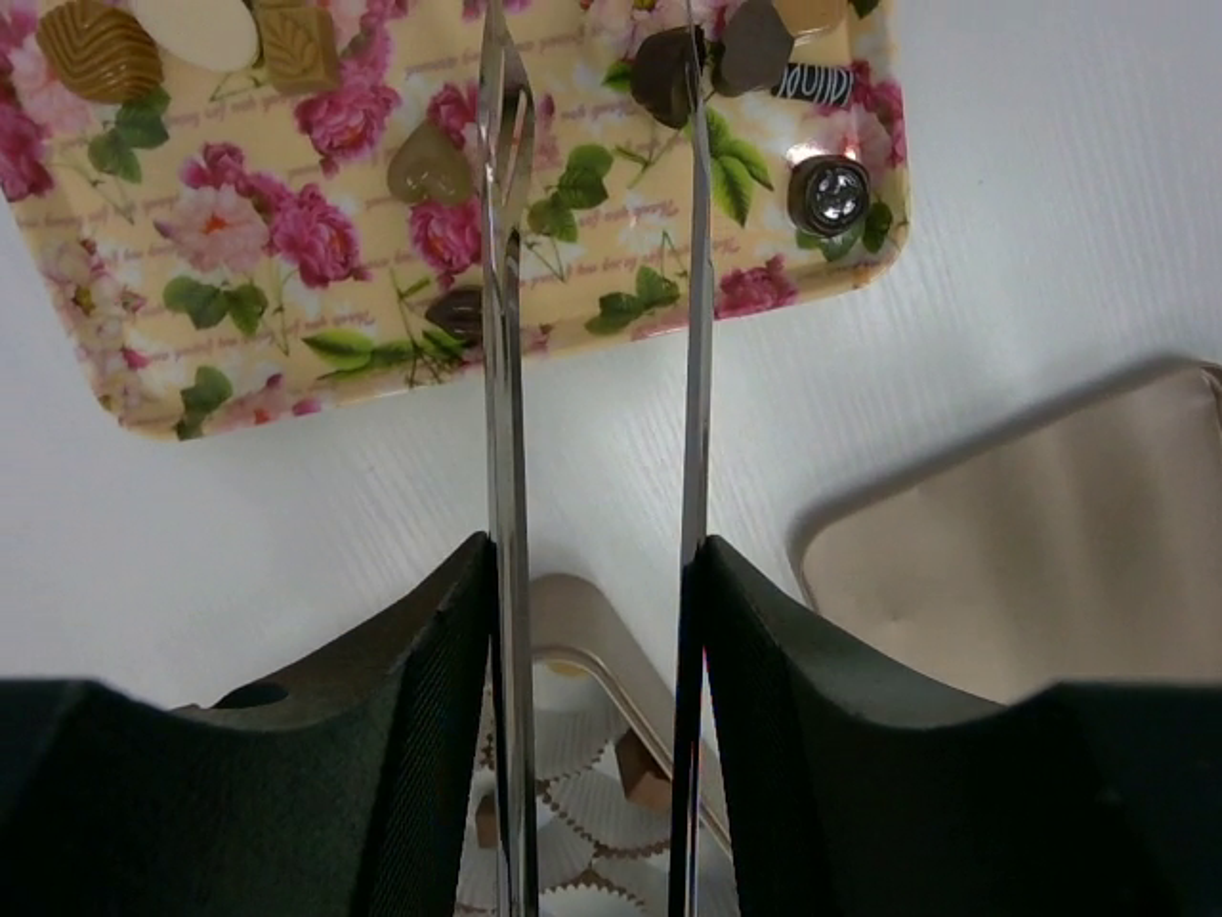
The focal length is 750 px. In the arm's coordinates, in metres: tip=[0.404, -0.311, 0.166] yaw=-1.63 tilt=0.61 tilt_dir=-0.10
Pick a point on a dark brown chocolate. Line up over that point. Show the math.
Dark brown chocolate: at (663, 67)
Where the gripper would land: (586, 409)
Error right in the picture: about 0.024 m
Error up in the picture: about 0.115 m
Picture right, in the arm's axes = (cos(yaw), sin(yaw)) = (cos(-1.63), sin(-1.63)) = (-0.059, -0.998)
Picture up, in the arm's axes = (-sin(yaw), cos(yaw)) = (0.998, -0.059)
Move = error right * picture right + error up * picture up = 0.024 * (-0.059, -0.998) + 0.115 * (0.998, -0.059) = (0.113, -0.031) m
Target = tip + move = (0.404, -0.311) + (0.113, -0.031) = (0.517, -0.342) m
Length of the move = sqrt(0.113^2 + (-0.031)^2) = 0.117 m
Lined up already (within 0.02 m)? 0.117 >= 0.02, so no
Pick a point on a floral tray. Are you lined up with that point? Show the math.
Floral tray: at (235, 268)
Where the gripper would land: (586, 409)
Error right in the picture: about -0.125 m
Error up in the picture: about 0.054 m
Picture right, in the arm's axes = (cos(yaw), sin(yaw)) = (cos(-1.63), sin(-1.63)) = (-0.059, -0.998)
Picture up, in the arm's axes = (-sin(yaw), cos(yaw)) = (0.998, -0.059)
Move = error right * picture right + error up * picture up = -0.125 * (-0.059, -0.998) + 0.054 * (0.998, -0.059) = (0.061, 0.122) m
Target = tip + move = (0.404, -0.311) + (0.061, 0.122) = (0.465, -0.189) m
Length of the move = sqrt(0.061^2 + 0.122^2) = 0.136 m
Lined up (within 0.02 m)? 0.136 >= 0.02, so no
